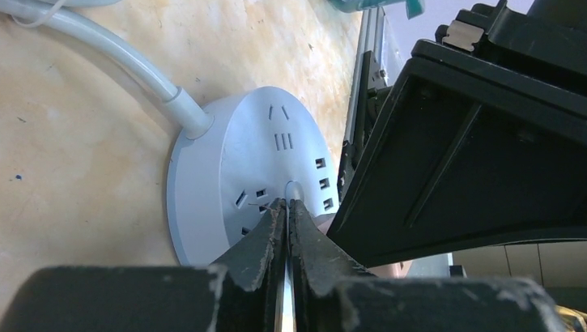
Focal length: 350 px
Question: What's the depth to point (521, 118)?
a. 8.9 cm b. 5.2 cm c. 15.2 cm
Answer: a

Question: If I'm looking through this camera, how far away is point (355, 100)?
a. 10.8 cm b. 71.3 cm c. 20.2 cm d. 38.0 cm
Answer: d

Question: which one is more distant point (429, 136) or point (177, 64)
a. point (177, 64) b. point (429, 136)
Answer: a

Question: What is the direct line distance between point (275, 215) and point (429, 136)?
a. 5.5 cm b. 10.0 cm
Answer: a

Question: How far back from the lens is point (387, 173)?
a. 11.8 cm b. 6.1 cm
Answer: a

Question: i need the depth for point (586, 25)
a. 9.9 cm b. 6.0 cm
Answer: a

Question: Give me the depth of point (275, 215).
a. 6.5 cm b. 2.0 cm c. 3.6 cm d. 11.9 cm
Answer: d

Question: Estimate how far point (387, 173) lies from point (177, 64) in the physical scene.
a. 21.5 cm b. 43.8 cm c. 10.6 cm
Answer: c

